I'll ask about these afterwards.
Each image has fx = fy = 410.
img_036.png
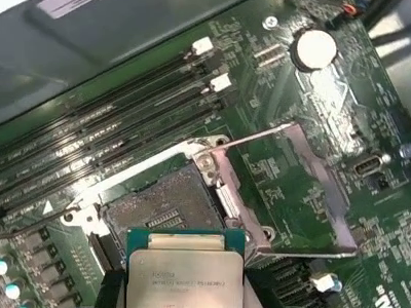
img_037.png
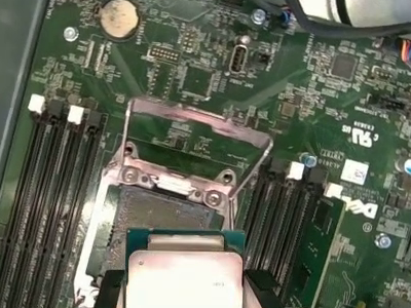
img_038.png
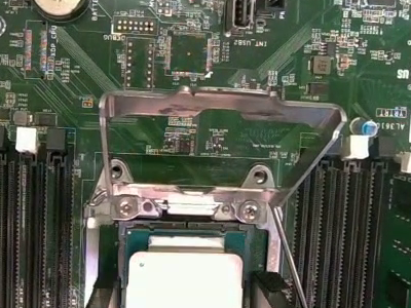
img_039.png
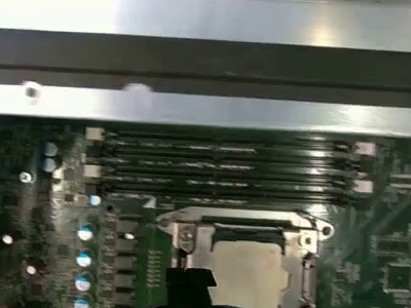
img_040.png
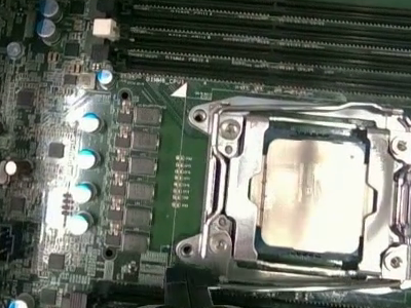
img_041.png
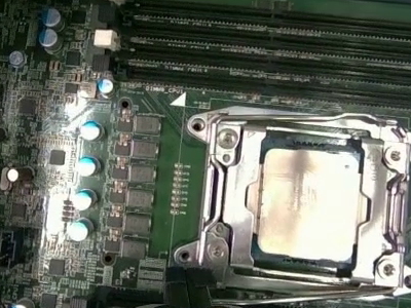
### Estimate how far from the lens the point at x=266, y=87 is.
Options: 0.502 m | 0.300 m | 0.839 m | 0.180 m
0.180 m

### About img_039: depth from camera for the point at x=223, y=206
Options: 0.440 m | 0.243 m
0.243 m

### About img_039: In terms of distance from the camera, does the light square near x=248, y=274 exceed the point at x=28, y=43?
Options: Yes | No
Yes

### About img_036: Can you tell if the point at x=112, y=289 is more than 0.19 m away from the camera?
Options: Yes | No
No

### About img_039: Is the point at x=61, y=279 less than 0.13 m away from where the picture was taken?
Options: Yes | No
No

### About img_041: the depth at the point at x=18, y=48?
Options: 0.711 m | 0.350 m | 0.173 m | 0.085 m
0.173 m

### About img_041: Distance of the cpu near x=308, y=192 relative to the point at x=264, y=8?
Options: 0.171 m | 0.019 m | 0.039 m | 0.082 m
0.082 m

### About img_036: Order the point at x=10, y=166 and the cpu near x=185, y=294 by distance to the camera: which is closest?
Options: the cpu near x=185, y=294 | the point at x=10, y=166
the cpu near x=185, y=294

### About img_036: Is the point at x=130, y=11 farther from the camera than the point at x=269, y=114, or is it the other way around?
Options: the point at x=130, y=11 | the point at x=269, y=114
the point at x=269, y=114

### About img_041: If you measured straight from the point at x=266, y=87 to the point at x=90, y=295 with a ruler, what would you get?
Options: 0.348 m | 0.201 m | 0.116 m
0.116 m

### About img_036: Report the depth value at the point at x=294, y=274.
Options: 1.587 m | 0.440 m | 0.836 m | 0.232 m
0.232 m

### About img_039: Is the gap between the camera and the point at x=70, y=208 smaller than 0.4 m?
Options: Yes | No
Yes

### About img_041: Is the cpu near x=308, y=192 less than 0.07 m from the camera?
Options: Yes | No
No

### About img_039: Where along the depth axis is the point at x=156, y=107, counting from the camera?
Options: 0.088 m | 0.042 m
0.088 m

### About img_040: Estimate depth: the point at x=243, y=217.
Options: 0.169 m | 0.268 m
0.169 m

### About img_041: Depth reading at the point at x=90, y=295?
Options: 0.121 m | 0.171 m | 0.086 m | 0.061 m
0.171 m

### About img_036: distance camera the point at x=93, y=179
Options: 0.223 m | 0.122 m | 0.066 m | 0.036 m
0.223 m

